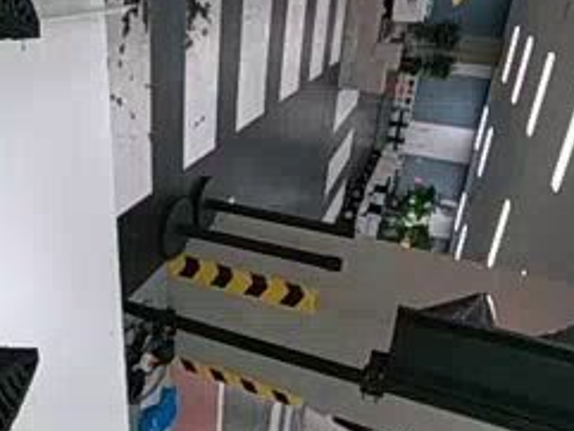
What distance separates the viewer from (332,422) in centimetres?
895.0

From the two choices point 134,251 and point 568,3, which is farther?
point 568,3

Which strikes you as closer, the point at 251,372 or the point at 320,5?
the point at 251,372

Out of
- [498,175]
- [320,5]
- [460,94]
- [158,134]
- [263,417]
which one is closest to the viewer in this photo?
[158,134]

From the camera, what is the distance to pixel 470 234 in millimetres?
11537

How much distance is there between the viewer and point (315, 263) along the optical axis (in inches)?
97.11

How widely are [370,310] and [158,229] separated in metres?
1.11

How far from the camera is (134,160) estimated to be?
85.17 inches

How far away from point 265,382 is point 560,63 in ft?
21.16

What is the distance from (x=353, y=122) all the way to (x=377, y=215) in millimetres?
2112

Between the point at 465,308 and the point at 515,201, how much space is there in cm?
682.0

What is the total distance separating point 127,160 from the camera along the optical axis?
210.5cm

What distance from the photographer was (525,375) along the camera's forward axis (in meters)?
1.66

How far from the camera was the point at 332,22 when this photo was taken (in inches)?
213.11

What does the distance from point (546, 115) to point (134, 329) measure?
678.9 centimetres

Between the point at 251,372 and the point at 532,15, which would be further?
the point at 532,15

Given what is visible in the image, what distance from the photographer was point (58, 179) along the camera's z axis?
571 millimetres

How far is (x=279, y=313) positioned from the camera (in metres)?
2.70

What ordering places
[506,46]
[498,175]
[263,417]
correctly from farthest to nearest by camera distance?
[506,46] → [498,175] → [263,417]

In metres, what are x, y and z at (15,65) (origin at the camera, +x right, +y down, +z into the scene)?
(-0.265, -0.147, 0.473)

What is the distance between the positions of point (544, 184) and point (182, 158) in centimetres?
550.2

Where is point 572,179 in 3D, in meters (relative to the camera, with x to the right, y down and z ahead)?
(2.918, -0.377, 5.610)

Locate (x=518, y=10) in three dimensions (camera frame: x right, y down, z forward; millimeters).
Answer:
(5199, -4669, 12055)
